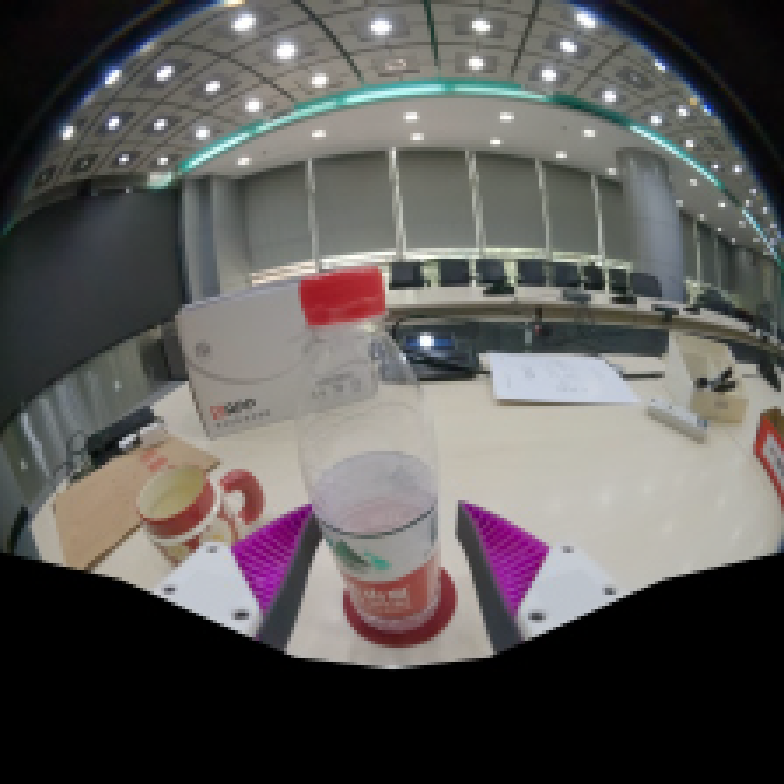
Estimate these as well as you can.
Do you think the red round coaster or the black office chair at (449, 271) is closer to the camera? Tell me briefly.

Looks like the red round coaster.

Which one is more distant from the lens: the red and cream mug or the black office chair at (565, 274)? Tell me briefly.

Farther: the black office chair

